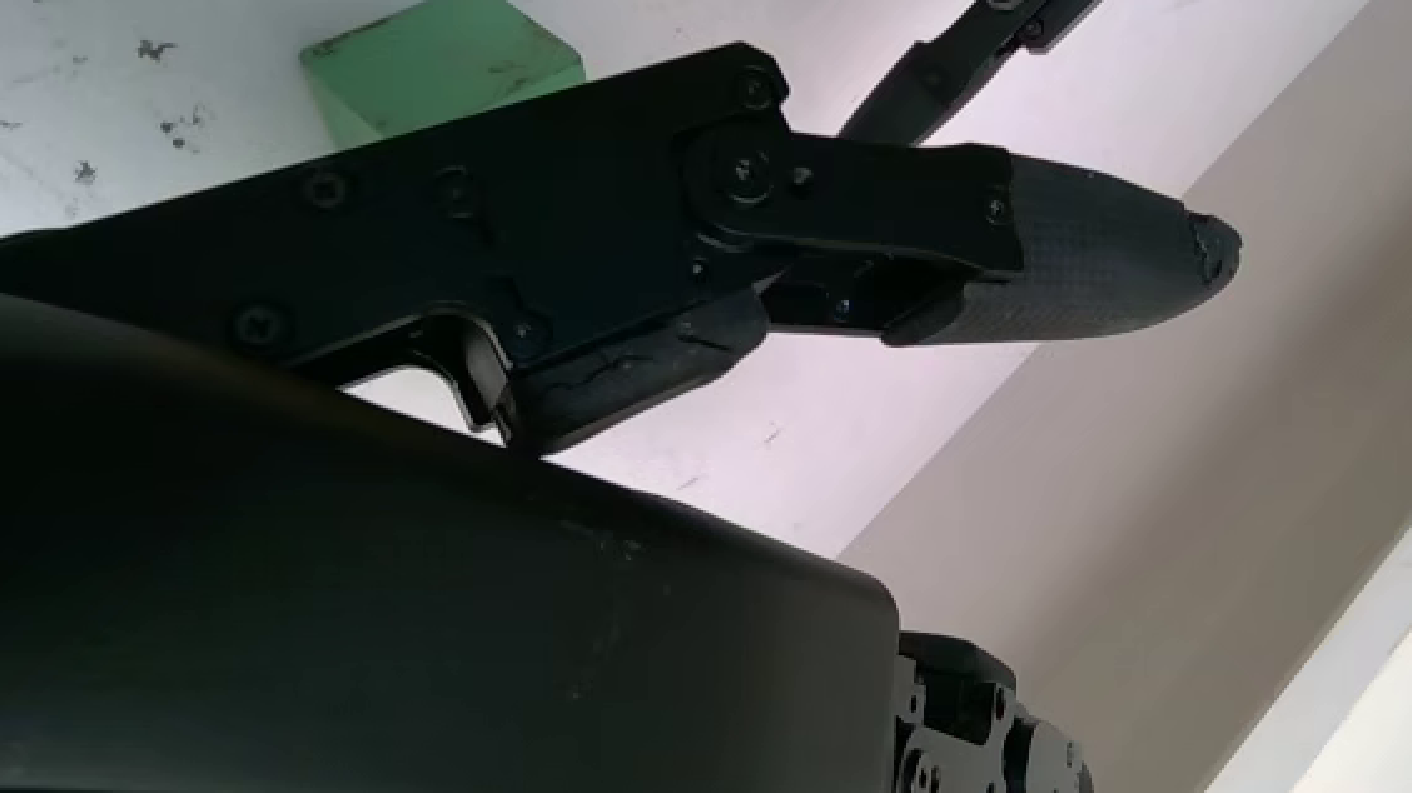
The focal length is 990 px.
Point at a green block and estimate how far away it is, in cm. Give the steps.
Pixel: (461, 53)
Edge pixels: (313, 94), (542, 29)
Size in the image = sqrt((542 - 313)^2 + (94 - 29)^2) = 238 px
Real size ≈ 5.4 cm
Distance from the camera = focal length * real size / size in the image = 990 * 5.4 / 238 = 22.5 cm
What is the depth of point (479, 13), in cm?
23.6
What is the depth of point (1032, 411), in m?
0.750
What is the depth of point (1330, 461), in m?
0.886
